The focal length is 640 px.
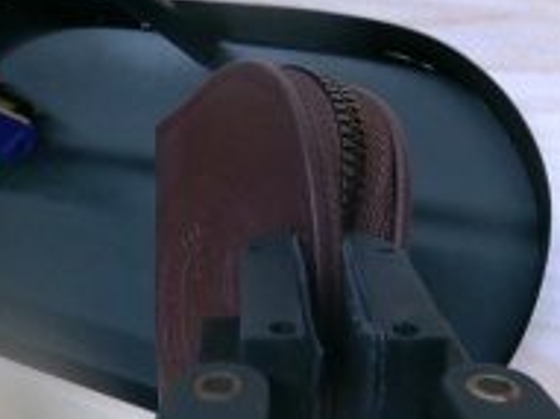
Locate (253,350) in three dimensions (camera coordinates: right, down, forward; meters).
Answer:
(-0.003, 0.017, 0.076)

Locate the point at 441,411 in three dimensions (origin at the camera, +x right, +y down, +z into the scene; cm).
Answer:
(1.8, 2.3, 7.1)

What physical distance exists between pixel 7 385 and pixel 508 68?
24.6cm

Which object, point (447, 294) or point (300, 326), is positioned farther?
point (447, 294)

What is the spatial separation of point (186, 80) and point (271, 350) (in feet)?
0.70

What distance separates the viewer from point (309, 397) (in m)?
0.08

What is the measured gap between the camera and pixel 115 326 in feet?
0.87

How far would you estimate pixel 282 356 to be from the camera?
0.08 meters

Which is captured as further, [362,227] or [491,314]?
[491,314]

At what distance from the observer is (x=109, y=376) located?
10.34 inches

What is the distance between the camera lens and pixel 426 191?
0.23 meters

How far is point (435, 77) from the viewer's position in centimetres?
23.9

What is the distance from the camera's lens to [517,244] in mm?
223

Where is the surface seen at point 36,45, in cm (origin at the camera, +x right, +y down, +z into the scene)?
(-11.5, -7.7, 30.2)

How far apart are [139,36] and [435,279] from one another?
16.5 centimetres

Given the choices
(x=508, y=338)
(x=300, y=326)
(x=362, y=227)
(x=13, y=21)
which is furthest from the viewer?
(x=13, y=21)

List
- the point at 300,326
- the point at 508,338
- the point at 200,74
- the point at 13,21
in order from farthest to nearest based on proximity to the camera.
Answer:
the point at 13,21, the point at 200,74, the point at 508,338, the point at 300,326

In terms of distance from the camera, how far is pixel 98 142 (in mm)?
282

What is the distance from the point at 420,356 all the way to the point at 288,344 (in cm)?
1.6

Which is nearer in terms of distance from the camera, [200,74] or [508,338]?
[508,338]

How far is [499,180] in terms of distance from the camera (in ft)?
0.75
